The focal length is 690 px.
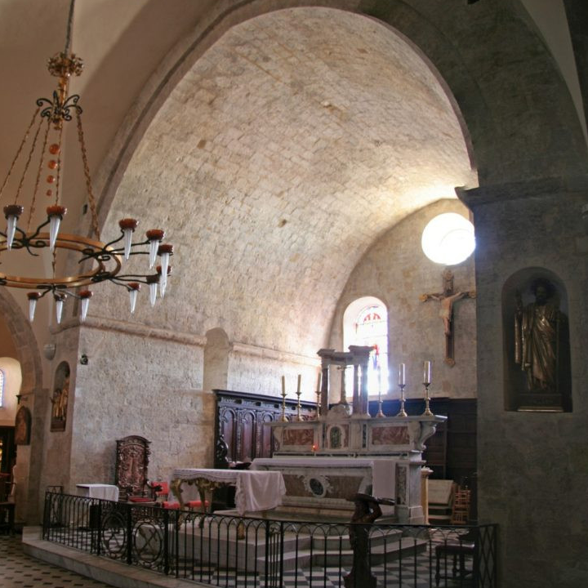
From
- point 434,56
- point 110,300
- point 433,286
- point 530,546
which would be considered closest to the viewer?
point 530,546

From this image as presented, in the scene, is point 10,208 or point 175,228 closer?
point 10,208

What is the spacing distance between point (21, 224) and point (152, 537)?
27.4ft

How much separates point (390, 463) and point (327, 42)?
6521 millimetres

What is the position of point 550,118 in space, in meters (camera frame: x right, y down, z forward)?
(2.46, -1.69, 6.69)

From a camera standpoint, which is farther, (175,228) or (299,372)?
(299,372)

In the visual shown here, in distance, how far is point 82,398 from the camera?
1274 cm

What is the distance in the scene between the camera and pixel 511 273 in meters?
6.69

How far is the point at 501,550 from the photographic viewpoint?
20.6 feet

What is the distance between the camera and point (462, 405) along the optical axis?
49.2 ft

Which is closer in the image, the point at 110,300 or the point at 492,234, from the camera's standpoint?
the point at 492,234

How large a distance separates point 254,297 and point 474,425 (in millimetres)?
5579

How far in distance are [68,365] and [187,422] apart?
8.86 feet

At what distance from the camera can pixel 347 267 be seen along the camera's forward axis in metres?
17.8

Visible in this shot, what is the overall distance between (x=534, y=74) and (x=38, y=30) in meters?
8.43

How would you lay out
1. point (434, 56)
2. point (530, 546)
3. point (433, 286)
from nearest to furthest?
point (530, 546) → point (434, 56) → point (433, 286)

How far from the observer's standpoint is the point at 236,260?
1515cm

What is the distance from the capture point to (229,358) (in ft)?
50.2

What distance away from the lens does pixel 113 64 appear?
1235 cm

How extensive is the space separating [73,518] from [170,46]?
817 centimetres

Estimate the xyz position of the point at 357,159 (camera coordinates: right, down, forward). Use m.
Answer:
(1.34, -2.83, 14.68)

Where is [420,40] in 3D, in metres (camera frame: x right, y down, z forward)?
(1.37, -2.75, 7.56)

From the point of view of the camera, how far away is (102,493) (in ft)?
37.9
